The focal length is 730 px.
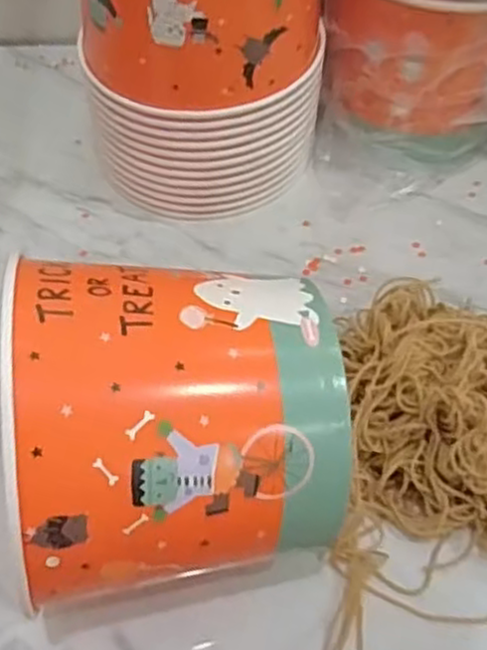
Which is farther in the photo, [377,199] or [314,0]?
[377,199]

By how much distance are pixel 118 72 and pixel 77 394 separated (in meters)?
0.252

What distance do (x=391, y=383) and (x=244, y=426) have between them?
13.2cm

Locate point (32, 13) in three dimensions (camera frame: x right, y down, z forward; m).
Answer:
(-0.182, -0.267, 0.616)

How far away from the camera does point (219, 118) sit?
460 mm

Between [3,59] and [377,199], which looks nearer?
[377,199]

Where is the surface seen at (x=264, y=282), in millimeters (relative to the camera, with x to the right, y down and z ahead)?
(9, -19, 329)

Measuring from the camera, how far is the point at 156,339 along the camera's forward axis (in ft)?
0.945

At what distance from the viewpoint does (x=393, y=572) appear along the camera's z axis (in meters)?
0.383

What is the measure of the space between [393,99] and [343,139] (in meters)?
0.044

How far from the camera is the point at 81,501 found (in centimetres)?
27.0

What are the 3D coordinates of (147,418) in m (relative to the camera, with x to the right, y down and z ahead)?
(-0.037, 0.036, 0.276)

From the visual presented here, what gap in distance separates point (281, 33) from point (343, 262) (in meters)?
0.151

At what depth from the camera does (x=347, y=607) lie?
367 mm

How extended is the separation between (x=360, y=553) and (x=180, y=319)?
16.5 cm

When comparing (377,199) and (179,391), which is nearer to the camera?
(179,391)

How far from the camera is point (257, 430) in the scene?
0.287 meters

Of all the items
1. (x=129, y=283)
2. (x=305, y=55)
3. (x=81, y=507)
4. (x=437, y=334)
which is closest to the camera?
(x=81, y=507)

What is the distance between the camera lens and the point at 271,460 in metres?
0.291

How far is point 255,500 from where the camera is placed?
29.5 centimetres

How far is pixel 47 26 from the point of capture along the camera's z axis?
0.626 meters

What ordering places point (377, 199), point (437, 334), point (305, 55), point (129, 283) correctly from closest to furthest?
point (129, 283)
point (437, 334)
point (305, 55)
point (377, 199)
